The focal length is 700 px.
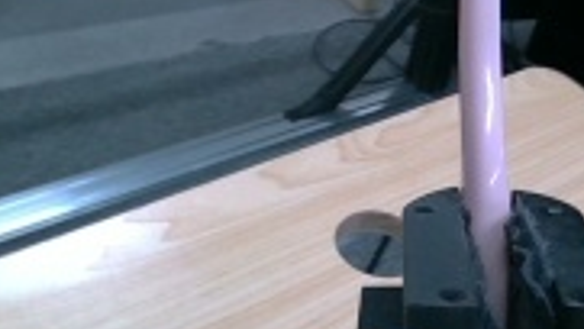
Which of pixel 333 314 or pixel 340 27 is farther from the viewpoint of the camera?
pixel 340 27

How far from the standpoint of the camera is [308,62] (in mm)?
1778

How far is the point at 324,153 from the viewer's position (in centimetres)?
44.6

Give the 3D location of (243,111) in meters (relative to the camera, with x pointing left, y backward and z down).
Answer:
(0.098, -1.591, -0.113)

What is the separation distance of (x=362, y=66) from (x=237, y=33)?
43.2cm

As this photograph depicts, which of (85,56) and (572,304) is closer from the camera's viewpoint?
(572,304)

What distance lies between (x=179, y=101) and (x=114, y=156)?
0.224 m

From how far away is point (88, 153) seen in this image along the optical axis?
1.422 meters

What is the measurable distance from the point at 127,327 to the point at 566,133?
336mm

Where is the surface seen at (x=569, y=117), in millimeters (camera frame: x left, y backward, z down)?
(-210, -512, -37)

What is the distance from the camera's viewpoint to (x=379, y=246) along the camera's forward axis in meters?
0.404

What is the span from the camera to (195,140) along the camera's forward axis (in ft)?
4.832

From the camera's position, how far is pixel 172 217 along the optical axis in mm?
389

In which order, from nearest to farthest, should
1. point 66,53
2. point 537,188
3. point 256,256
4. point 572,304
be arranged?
point 572,304 < point 256,256 < point 537,188 < point 66,53

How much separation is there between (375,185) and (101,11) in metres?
1.524

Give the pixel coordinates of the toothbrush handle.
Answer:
[479,98]

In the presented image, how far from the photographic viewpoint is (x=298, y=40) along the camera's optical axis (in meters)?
1.850

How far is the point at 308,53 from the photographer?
5.946ft
